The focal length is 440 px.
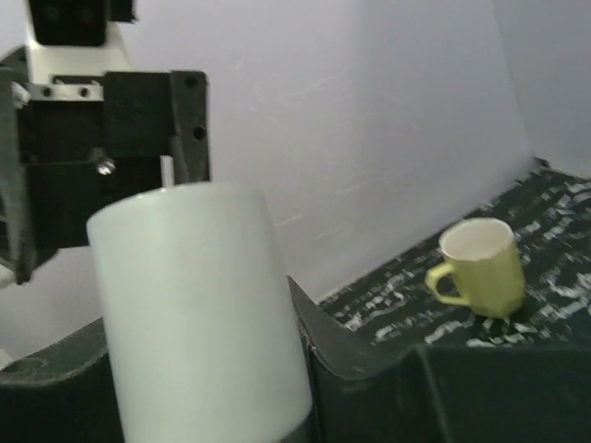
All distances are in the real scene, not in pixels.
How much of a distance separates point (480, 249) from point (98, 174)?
1.636 feet

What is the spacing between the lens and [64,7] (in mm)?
230

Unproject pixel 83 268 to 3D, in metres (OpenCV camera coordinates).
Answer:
(-0.355, 0.079, 0.701)

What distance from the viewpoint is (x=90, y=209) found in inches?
9.61

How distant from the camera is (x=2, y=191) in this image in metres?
0.184

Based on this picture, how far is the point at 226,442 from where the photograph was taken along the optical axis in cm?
7.4

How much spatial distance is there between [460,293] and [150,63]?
544 millimetres

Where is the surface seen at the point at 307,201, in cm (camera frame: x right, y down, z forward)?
(1.9, -3.5, 78.7)

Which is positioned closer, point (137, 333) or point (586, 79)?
point (137, 333)

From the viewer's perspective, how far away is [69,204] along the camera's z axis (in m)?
0.237

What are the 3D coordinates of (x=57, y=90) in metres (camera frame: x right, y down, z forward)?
(-0.133, -0.074, 0.234)

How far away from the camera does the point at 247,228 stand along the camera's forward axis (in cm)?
9.0

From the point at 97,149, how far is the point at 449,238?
479 mm

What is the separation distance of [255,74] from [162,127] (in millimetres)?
470

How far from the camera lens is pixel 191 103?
9.86 inches

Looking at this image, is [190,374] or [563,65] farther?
[563,65]

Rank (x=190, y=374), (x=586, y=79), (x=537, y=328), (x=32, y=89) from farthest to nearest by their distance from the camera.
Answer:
(x=586, y=79) > (x=537, y=328) > (x=32, y=89) > (x=190, y=374)

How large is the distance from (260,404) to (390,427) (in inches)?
1.76

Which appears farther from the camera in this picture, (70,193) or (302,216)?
(302,216)

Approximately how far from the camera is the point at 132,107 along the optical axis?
0.813 feet

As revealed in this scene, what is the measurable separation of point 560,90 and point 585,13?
0.129 meters

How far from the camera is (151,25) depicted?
0.624 meters

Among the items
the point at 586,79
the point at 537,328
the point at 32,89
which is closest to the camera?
the point at 32,89
